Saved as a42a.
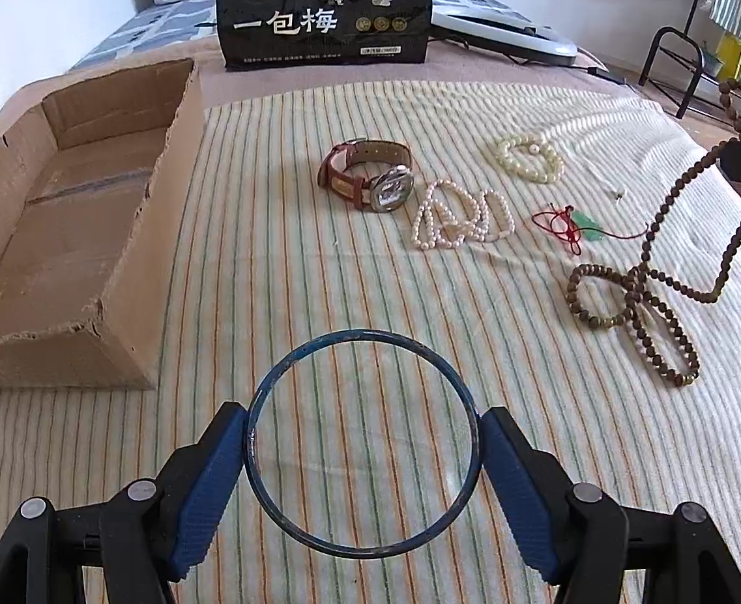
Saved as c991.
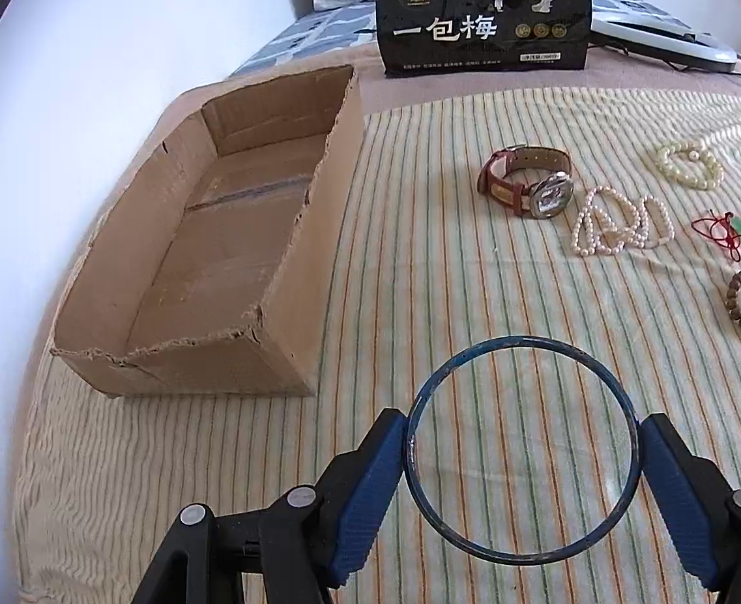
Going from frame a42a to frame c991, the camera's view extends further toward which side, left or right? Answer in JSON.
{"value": "left"}
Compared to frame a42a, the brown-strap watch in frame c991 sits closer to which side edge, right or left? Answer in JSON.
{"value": "right"}
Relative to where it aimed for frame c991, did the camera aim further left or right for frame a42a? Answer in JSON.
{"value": "right"}
